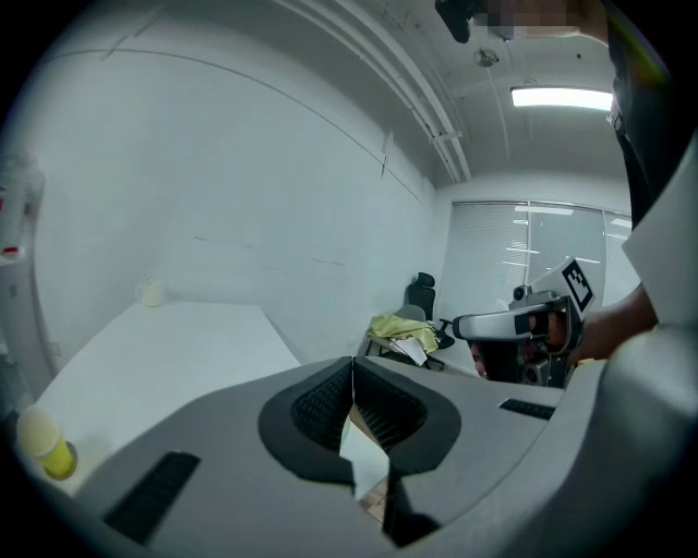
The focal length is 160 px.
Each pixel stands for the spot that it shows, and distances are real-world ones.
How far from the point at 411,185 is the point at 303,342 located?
6.725 ft

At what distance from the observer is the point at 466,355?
5.824 feet

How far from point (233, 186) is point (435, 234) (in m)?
2.443

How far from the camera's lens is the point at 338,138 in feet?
3.400

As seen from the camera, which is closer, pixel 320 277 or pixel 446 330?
pixel 320 277

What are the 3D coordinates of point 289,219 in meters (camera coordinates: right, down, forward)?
(-0.362, -0.356, 0.933)

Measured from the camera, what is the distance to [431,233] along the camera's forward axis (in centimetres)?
228.1

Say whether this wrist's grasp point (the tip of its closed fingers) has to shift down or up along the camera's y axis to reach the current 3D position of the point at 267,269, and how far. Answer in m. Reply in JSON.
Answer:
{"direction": "up", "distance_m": 0.103}

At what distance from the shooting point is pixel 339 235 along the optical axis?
1202 mm

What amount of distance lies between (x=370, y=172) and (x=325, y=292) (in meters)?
1.109

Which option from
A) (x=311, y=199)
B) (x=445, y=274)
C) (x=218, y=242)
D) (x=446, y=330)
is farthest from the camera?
(x=445, y=274)

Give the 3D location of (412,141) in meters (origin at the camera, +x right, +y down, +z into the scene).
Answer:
(0.838, -1.818, 1.723)

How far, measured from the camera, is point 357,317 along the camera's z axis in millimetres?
1478

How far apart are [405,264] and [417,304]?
21.74 inches

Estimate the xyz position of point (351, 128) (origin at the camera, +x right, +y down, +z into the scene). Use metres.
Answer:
(0.020, -1.256, 1.090)

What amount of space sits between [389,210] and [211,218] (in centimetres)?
147.1

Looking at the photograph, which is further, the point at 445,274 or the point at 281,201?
the point at 445,274

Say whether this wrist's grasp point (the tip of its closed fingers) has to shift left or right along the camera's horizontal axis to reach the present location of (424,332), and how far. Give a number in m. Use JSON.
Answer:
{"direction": "right", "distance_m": 0.643}

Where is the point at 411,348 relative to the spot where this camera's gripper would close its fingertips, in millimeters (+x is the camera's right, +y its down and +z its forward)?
(510, 530, 1150)

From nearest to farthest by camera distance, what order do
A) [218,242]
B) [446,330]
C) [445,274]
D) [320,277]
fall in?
[218,242] < [320,277] < [446,330] < [445,274]

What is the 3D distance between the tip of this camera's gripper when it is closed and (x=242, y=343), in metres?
0.483

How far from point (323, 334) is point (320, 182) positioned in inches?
43.95

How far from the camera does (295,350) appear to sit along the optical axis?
1.093 meters

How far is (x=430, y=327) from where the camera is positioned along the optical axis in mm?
1369

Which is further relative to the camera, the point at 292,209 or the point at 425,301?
the point at 425,301

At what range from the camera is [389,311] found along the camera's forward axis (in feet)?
5.999

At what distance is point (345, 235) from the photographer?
1.236 m
